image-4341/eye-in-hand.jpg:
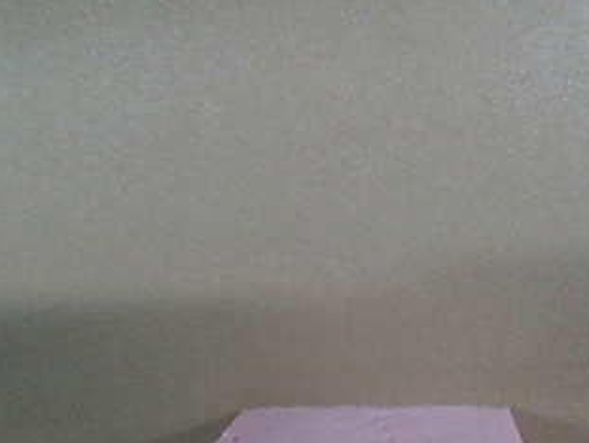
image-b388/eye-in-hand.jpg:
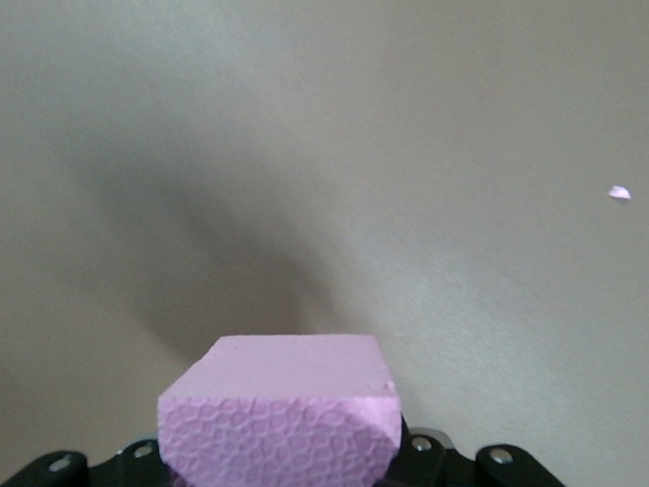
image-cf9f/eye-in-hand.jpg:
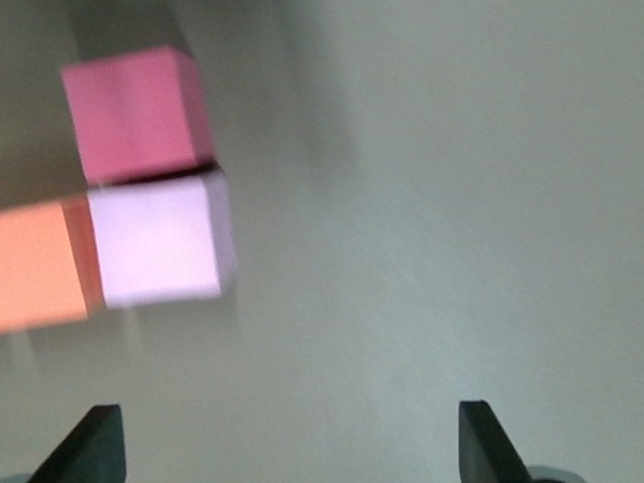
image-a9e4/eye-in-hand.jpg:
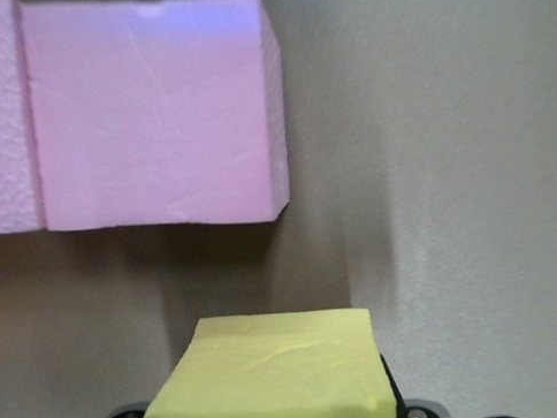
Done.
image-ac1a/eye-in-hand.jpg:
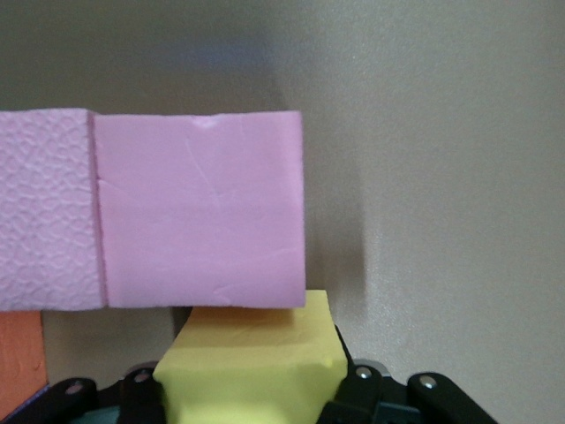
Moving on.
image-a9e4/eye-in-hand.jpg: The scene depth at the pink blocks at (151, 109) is 12.0cm.
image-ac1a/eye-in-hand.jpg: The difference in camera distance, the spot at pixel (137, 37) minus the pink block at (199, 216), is 5.4cm.
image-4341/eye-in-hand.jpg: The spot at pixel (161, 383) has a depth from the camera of 17.3cm.
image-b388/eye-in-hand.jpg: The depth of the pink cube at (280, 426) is 10.3cm.
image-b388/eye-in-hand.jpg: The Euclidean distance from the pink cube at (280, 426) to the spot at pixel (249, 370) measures 2.5cm.
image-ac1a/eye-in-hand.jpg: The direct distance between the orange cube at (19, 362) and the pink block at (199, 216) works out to 13.2cm.
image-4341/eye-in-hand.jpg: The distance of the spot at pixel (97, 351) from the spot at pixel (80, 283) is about 1.6cm.
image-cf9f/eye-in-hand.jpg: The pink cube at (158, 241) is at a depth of 30.6cm.
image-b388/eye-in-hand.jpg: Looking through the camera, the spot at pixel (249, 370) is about 12.4cm away.
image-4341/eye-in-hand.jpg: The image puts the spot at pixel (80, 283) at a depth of 17.4cm.
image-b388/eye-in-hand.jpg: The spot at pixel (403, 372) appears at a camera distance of 23.8cm.
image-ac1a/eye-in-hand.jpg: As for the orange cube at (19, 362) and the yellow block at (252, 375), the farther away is the orange cube.
